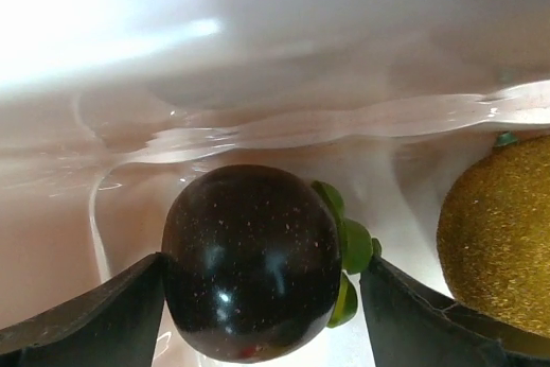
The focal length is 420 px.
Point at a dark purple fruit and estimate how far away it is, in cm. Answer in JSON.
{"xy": [246, 260], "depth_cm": 11.7}
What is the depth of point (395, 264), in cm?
16.1
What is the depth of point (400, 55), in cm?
14.5
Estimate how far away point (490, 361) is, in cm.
6.4
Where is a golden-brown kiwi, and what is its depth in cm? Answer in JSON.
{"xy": [528, 237], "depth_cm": 10.5}
